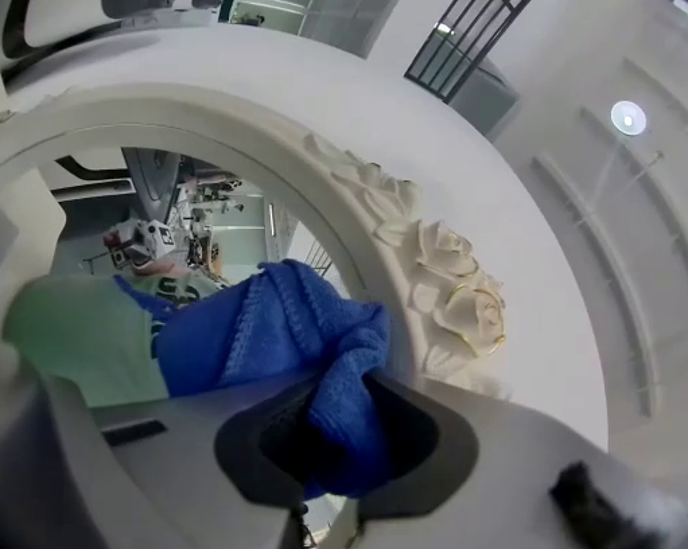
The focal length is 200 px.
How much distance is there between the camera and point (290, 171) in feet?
0.526

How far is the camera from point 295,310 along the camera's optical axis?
11.0cm

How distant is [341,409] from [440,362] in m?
0.063

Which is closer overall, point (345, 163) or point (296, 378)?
point (296, 378)

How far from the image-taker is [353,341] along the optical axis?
103mm

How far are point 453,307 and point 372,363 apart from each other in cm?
6.3

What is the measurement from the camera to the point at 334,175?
0.493ft

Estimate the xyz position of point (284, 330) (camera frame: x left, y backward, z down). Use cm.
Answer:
(3.2, -10.7, 3.0)

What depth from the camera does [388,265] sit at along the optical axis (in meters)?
0.132

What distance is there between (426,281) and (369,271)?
39 mm

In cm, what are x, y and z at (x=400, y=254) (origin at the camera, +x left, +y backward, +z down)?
(-3.8, -13.4, -1.3)

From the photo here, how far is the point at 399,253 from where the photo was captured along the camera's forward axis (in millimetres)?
134

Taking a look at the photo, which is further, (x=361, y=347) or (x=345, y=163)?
(x=345, y=163)

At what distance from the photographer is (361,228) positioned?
0.142 metres

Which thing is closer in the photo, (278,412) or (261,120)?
(278,412)

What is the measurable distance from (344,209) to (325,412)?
0.423ft

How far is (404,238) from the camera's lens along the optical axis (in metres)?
0.138

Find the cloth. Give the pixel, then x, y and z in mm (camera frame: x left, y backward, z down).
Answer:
(299, 346), at (24, -106, 39)

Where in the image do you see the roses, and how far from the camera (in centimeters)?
(455, 295), 12.1 centimeters
